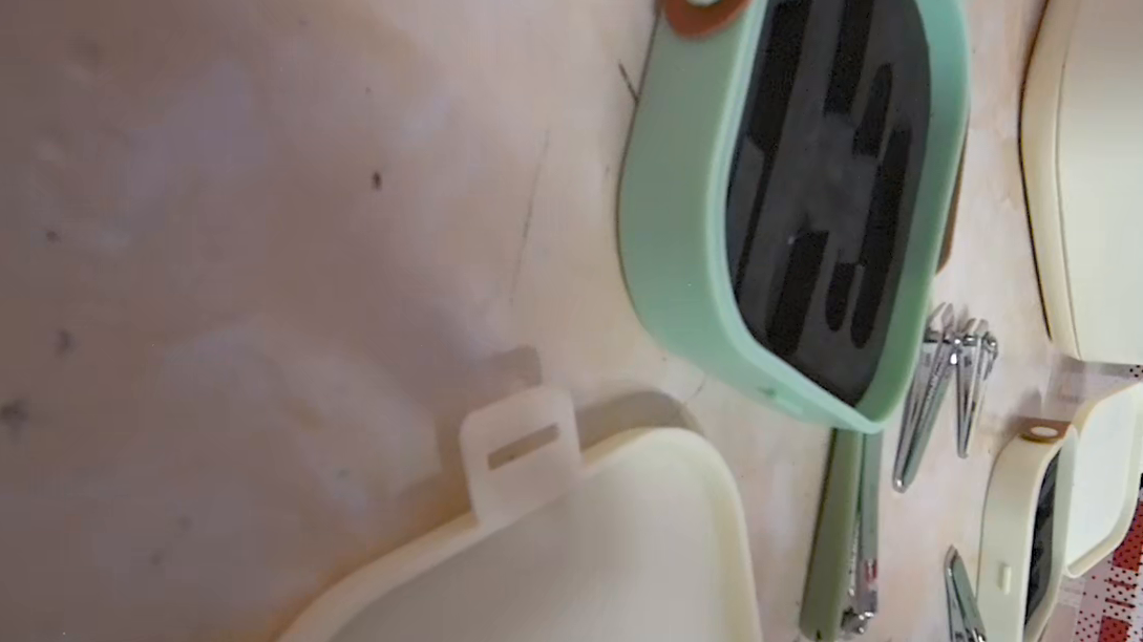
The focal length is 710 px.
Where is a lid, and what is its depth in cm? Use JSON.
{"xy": [1117, 452], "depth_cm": 45.4}
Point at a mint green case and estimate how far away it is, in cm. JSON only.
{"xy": [690, 321], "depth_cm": 12.4}
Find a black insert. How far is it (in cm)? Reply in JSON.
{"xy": [830, 146], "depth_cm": 15.7}
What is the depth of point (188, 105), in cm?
7.3
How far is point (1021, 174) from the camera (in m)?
0.316
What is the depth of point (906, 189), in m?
0.187
